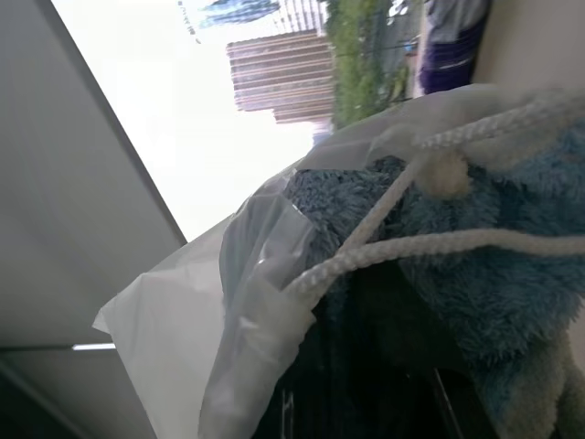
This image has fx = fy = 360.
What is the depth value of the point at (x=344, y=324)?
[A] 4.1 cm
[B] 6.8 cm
B
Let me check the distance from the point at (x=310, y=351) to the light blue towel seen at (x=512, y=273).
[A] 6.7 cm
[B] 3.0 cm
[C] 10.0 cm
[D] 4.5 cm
D
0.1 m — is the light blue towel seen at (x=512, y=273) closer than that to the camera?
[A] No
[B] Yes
B
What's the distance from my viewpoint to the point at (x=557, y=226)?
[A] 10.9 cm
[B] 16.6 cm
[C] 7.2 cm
C
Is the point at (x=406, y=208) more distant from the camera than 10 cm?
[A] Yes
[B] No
B
